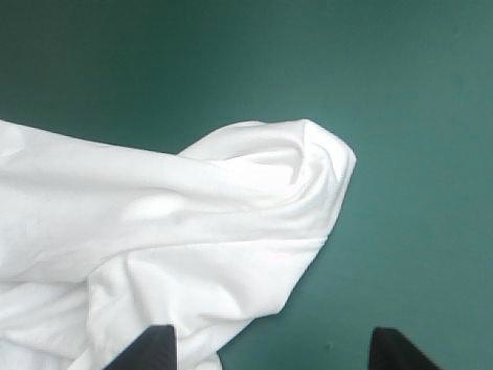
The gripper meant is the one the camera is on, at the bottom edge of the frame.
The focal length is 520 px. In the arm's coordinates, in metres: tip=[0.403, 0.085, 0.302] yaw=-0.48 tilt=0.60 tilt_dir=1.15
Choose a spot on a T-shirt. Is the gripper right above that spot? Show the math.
T-shirt: pixel (175, 241)
Where the gripper would land: (280, 354)
Error right in the image ≈ -0.065 m
Error up in the image ≈ 0.066 m
Image right, in the arm's axes = (cos(yaw), sin(yaw)) = (cos(-0.48), sin(-0.48)) = (0.887, -0.462)
Image up, in the arm's axes = (-sin(yaw), cos(yaw)) = (0.462, 0.887)
Move = error right * image right + error up * image up = -0.065 * (0.887, -0.462) + 0.066 * (0.462, 0.887) = (-0.027, 0.089) m
Target = tip + move = (0.403, 0.085) + (-0.027, 0.089) = (0.376, 0.174) m
Distance to move = sqrt((-0.027)^2 + 0.089^2) = 0.093 m
Lined up (within 0.02 m)? 0.093 >= 0.02, so no
